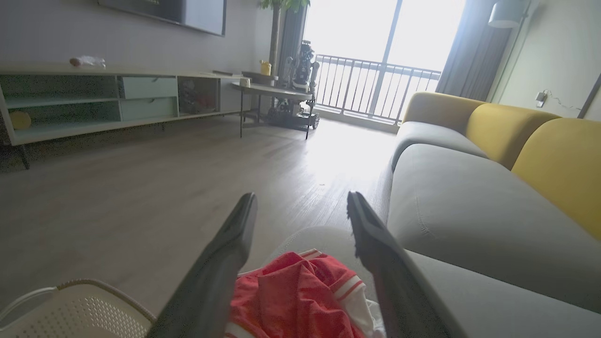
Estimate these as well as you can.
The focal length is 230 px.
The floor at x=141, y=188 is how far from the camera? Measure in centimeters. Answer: It's 118 cm away.
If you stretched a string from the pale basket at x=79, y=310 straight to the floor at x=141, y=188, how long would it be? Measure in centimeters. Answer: My estimate is 78 cm.
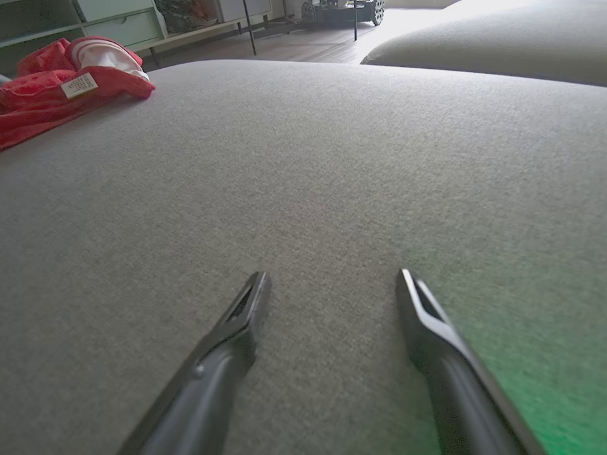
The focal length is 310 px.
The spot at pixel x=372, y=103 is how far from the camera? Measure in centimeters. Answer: It's 21 cm away.
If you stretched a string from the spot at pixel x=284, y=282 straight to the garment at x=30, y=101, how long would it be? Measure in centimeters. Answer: My estimate is 32 cm.
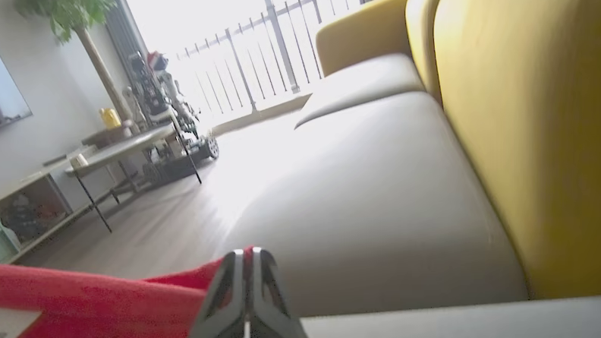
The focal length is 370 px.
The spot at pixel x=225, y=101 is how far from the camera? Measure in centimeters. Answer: It's 425 cm away.
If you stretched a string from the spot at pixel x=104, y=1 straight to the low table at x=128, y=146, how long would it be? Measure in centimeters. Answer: My estimate is 169 cm.
